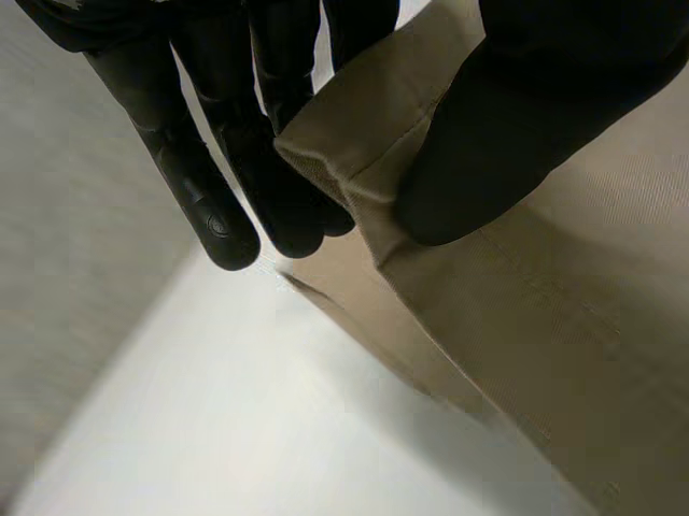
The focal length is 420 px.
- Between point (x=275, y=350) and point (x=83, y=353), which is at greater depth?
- point (x=83, y=353)
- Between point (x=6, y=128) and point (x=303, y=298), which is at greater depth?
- point (x=6, y=128)
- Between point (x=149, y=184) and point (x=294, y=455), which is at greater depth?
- point (x=149, y=184)
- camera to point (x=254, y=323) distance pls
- 0.378 m
